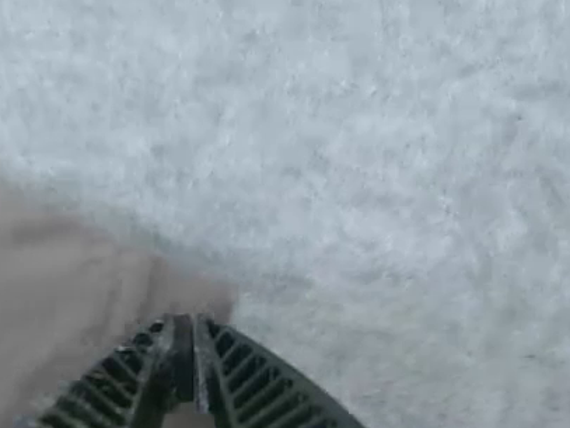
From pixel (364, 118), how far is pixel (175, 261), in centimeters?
6.5
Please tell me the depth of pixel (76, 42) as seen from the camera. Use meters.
0.163
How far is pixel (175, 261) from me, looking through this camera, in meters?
0.166
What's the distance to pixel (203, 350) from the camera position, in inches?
4.8
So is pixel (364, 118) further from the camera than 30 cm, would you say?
No.
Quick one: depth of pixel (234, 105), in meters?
0.172
